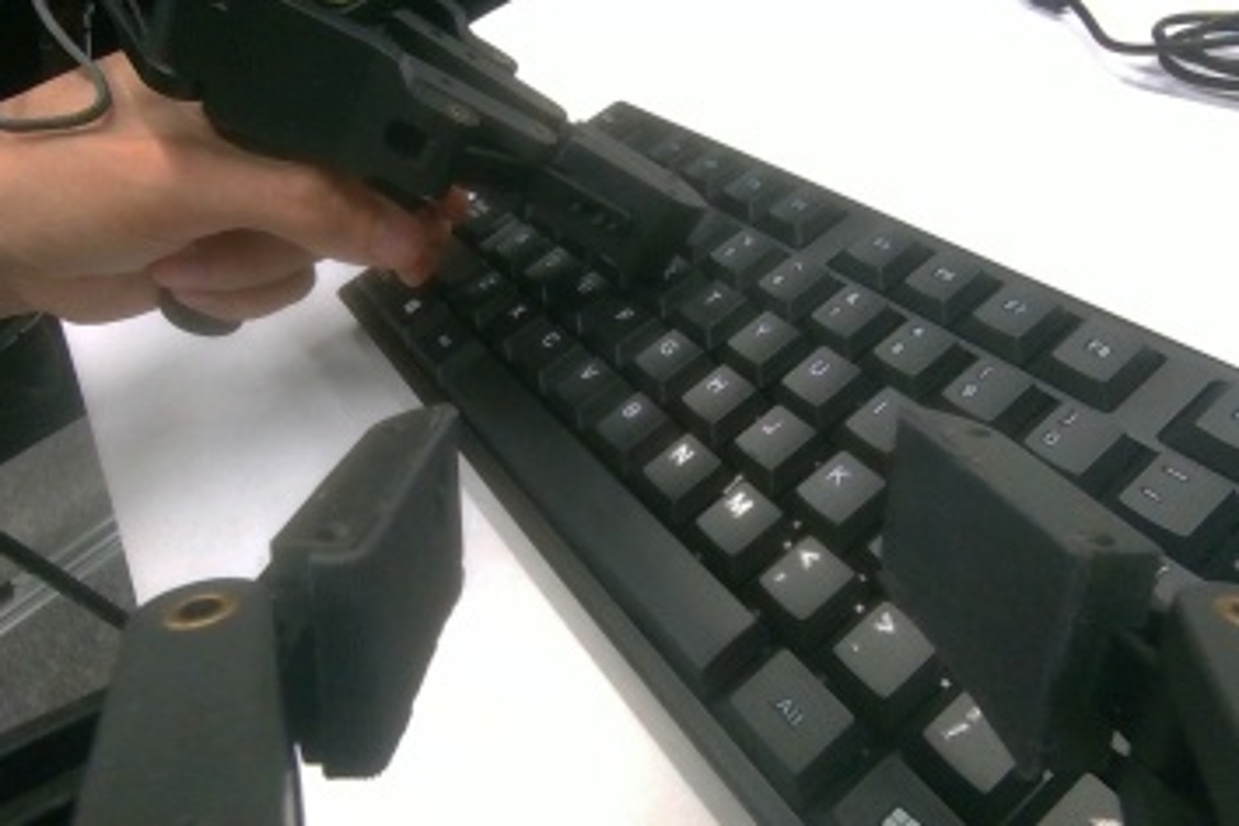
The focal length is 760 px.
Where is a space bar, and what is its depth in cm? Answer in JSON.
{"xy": [673, 600], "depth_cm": 15.0}
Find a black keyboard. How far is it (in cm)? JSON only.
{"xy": [680, 404], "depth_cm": 18.1}
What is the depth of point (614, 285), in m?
0.219
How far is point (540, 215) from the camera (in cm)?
19.6
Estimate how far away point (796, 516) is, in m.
0.159
